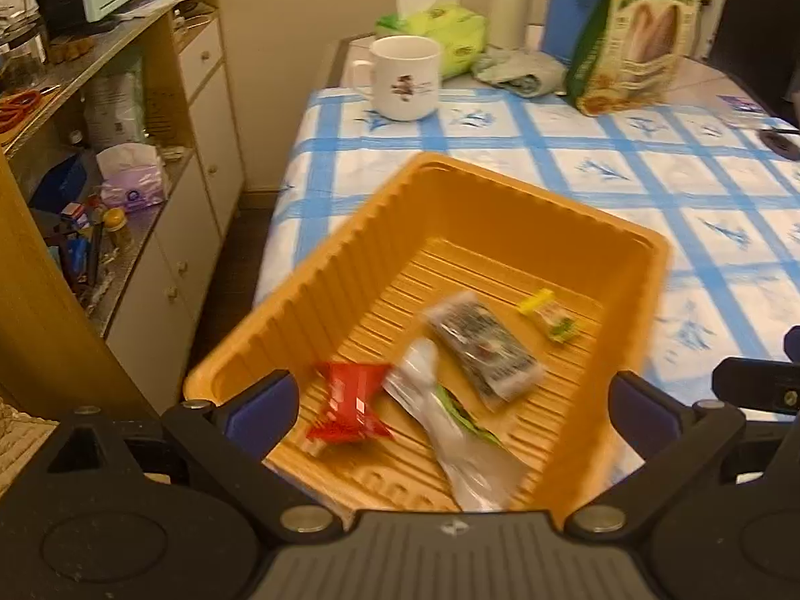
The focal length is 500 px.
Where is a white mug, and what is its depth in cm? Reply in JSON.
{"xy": [405, 64], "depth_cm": 51.0}
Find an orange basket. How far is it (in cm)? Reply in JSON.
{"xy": [446, 227], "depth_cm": 41.6}
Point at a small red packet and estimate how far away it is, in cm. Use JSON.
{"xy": [349, 421], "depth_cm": 26.8}
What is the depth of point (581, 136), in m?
0.579
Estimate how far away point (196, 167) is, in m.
1.074
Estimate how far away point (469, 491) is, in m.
0.257
